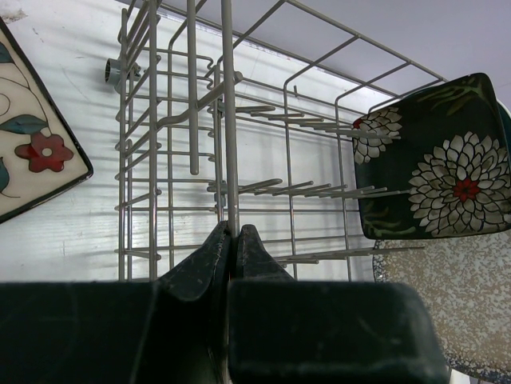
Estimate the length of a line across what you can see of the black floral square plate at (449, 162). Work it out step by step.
Real size ≈ 19.4 cm
Edges: (423, 90), (439, 237)
Size in the image = √((439 - 423)² + (237 - 90)²) = 148 px
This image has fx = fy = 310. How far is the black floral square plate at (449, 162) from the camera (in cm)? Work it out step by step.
Distance = focal length × real size / size in the image = 310 × 19.4 / 148 = 40.6 cm
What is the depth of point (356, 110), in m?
0.594
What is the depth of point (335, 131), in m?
0.491
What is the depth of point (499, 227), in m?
0.347
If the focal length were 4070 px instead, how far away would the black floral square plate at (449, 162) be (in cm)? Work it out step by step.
Distance = focal length × real size / size in the image = 4070 × 19.4 / 148 = 533.5 cm
